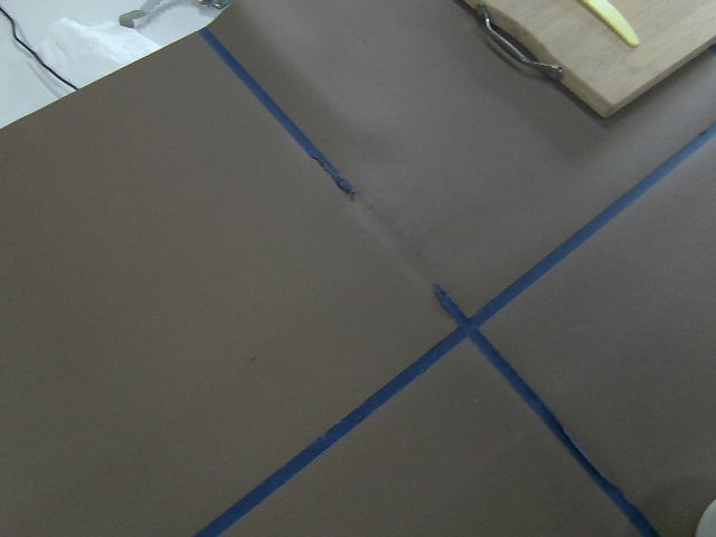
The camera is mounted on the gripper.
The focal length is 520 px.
(1) Pixel 330,156 and pixel 245,407: which of them is farther from the lens?
Solution: Pixel 330,156.
(2) Distance from camera to pixel 432,299: does it exceed 20 cm? (Y/N)
Solution: Y.
(3) Is pixel 441,81 less than 20 cm from the camera? (Y/N)
Solution: N.
(4) From where the camera sits, does pixel 358,440 lie nearer than pixel 603,212? (Y/N)
Solution: Y.
